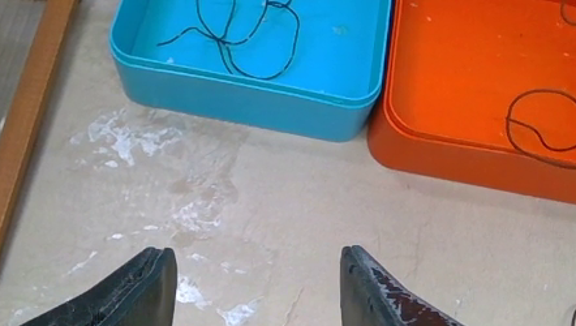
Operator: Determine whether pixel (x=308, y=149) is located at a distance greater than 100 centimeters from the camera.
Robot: No
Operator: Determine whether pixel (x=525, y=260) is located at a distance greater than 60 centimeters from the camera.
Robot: No
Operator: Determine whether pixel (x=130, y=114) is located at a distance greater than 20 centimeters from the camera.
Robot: Yes
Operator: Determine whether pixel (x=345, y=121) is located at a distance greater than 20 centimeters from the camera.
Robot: Yes
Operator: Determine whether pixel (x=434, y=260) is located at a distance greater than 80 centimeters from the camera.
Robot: No
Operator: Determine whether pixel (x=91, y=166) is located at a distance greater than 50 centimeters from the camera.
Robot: No
